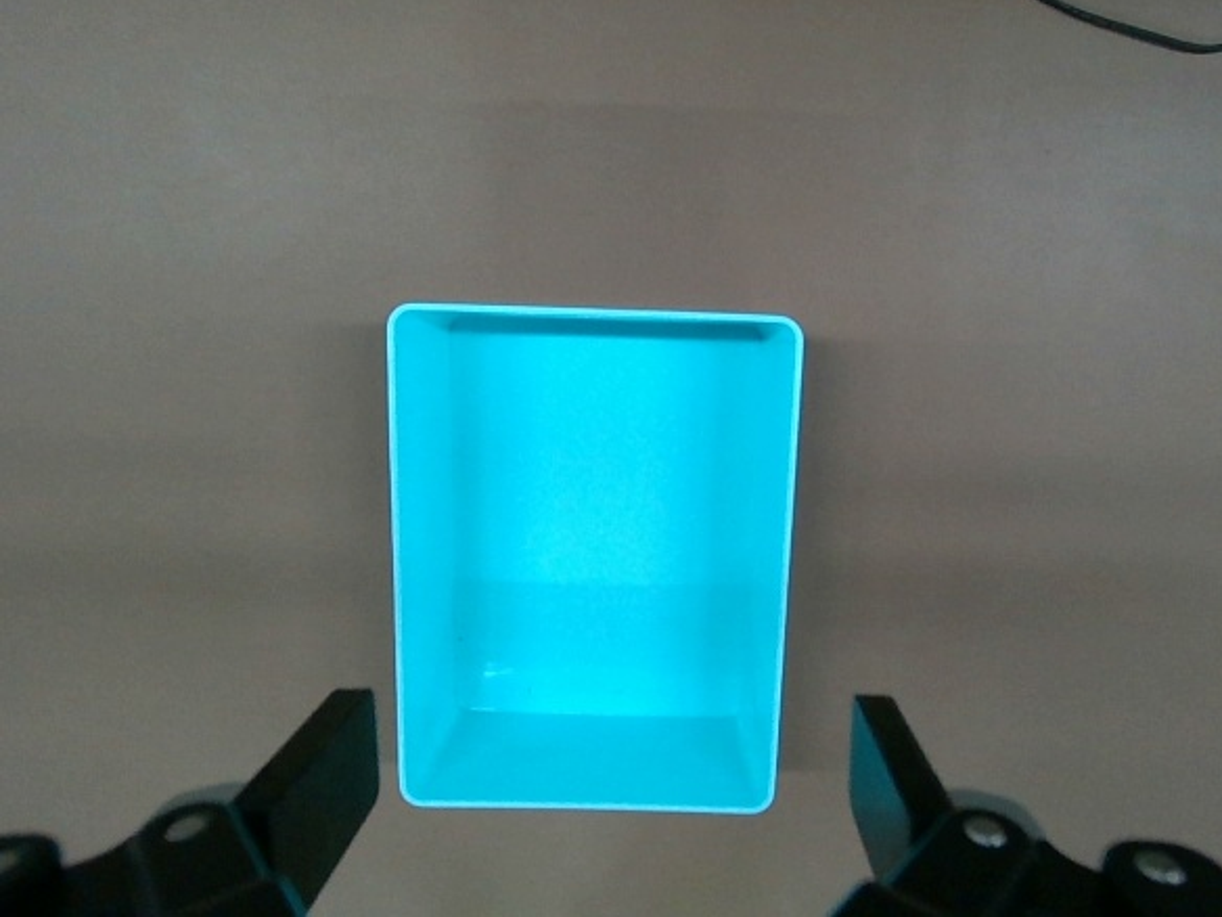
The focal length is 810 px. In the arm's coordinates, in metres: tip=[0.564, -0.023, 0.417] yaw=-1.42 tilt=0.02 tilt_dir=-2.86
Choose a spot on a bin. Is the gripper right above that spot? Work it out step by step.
Bin: at (616, 792)
Going straight down, the gripper lands at: (652, 422)
Gap right in the image ≈ -0.025 m
Gap up in the image ≈ -0.224 m
Image right, in the arm's axes = (cos(yaw), sin(yaw)) = (cos(-1.42), sin(-1.42)) = (0.150, -0.989)
Image up, in the arm's axes = (-sin(yaw), cos(yaw)) = (0.989, 0.150)
Move = gap right × image right + gap up × image up = -0.025 × (0.150, -0.989) + (-0.224) × (0.989, 0.150) = (-0.225, -0.009) m
New position = tip + move = (0.564, -0.023) + (-0.225, -0.009) = (0.339, -0.032) m
Distance to move = √((-0.225)² + (-0.009)²) = 0.225 m
Lined up (within 0.02 m)? 0.225 ≥ 0.02, so no
